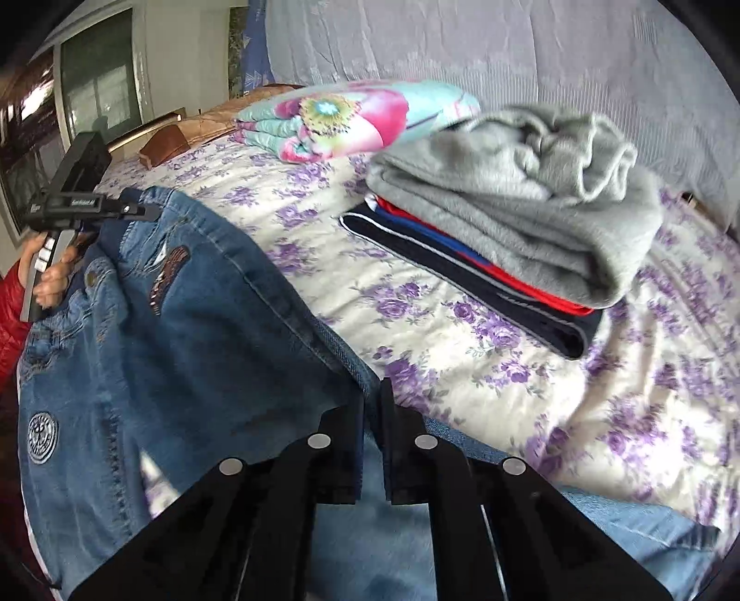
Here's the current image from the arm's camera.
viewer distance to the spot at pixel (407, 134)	431 mm.
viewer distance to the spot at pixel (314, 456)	70 mm.
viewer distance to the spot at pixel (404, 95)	402 mm.
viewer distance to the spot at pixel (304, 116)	339 mm.
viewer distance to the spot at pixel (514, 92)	416 mm.
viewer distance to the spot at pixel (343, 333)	195 mm.
